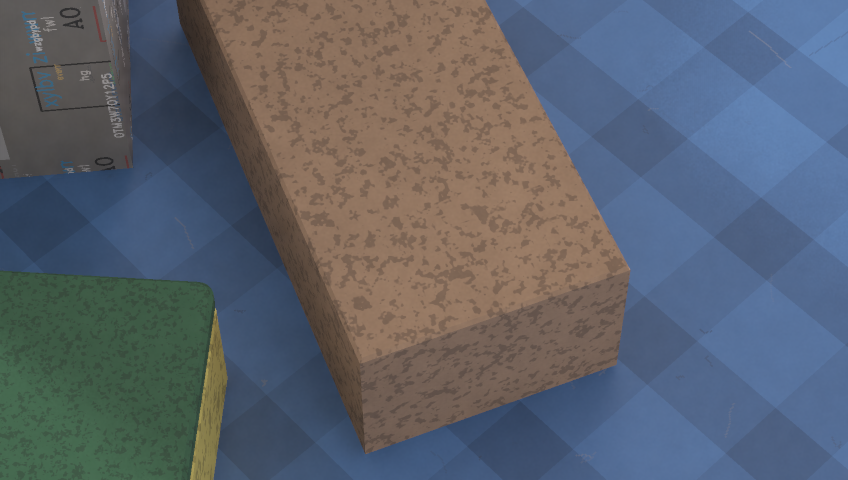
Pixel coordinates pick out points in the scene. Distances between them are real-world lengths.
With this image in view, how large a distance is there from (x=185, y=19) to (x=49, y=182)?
0.05 metres

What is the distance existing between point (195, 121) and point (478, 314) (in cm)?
11.3

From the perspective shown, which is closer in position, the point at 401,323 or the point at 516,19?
the point at 401,323

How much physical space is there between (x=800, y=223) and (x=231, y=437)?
14.3cm

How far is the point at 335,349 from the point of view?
17.64 inches

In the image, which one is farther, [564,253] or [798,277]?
[798,277]

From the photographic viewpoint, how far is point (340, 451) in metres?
0.46

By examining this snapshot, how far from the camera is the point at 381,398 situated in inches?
17.24

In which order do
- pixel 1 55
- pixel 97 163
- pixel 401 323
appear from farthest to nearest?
pixel 97 163 → pixel 1 55 → pixel 401 323

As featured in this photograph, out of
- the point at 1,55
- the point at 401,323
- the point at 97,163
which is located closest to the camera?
the point at 401,323

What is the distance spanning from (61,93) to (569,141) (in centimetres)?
12.2

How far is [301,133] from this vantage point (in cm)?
45.3

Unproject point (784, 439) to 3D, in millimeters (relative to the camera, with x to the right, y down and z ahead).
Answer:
(80, 44, 458)

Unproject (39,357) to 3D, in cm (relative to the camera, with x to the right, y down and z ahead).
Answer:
(-7.9, 2.4, 42.7)

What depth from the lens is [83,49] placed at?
0.46 m

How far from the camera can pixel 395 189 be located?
1.460 ft

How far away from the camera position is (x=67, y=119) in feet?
1.57

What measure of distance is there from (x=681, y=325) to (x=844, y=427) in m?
0.04

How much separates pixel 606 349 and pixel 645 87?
82mm

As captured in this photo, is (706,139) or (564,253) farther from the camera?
(706,139)

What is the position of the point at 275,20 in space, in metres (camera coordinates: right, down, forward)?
(-0.034, -0.050, 0.471)

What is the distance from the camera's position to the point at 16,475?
0.41 metres

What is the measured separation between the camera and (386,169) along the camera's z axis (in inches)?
17.63
